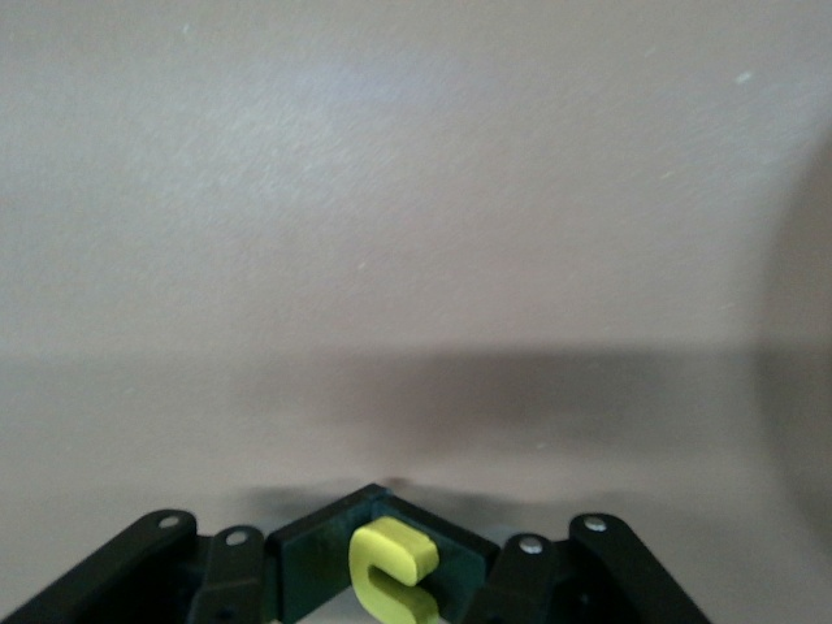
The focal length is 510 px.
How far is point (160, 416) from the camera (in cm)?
15.8
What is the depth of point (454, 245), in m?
0.15
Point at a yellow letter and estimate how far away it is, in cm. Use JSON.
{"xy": [385, 546], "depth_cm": 11.2}
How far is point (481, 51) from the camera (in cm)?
14.3
